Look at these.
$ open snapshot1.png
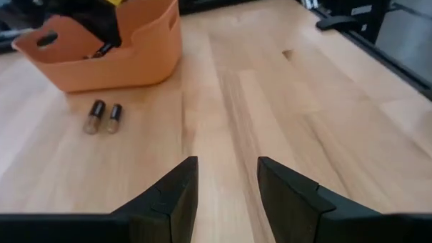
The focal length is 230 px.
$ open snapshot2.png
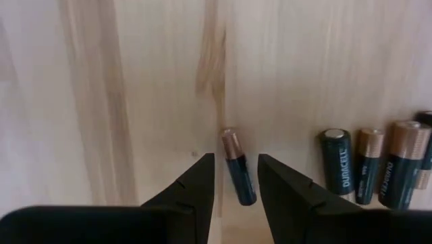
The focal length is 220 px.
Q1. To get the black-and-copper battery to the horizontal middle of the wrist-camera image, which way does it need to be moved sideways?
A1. left

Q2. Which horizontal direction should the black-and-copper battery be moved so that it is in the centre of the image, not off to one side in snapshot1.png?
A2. right

